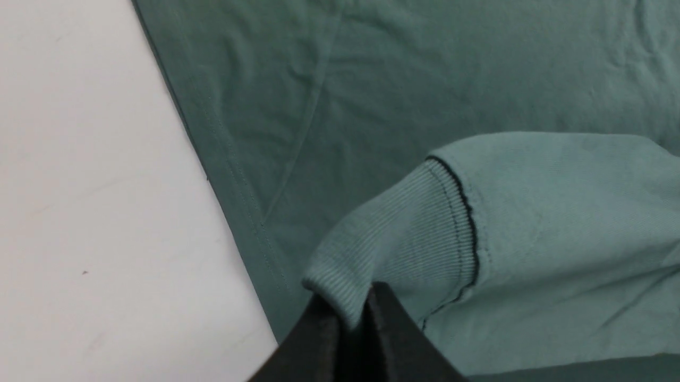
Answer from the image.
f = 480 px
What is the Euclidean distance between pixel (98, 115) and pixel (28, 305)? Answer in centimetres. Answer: 14.2 centimetres
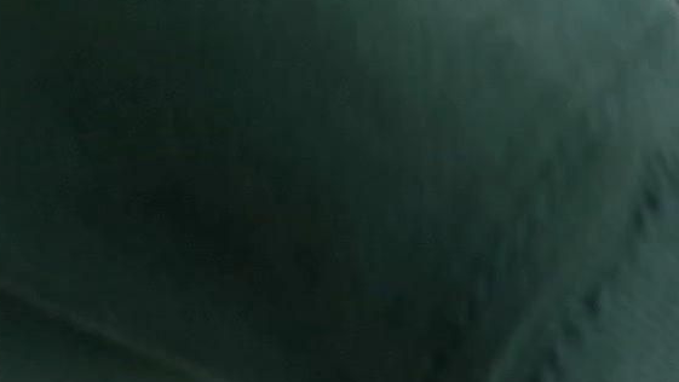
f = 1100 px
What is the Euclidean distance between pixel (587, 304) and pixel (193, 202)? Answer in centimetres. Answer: 4.8 centimetres
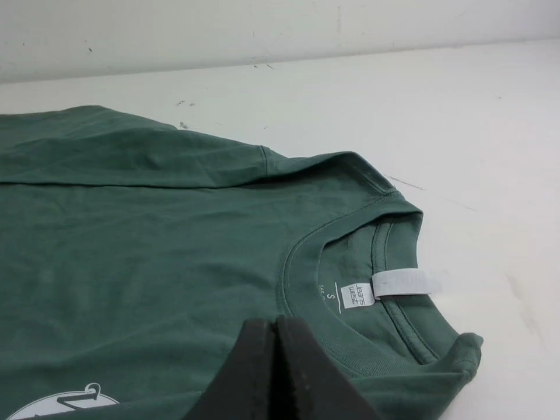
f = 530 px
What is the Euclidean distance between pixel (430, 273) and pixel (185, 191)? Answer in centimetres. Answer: 21.8 centimetres
